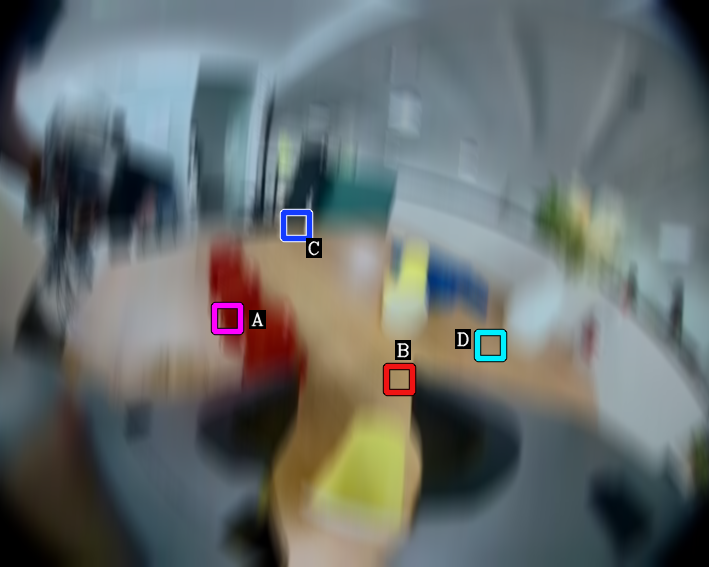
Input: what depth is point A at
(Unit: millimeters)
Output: 185 mm.
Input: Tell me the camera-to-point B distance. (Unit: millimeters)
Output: 213 mm.
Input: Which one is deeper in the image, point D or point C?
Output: Point C.
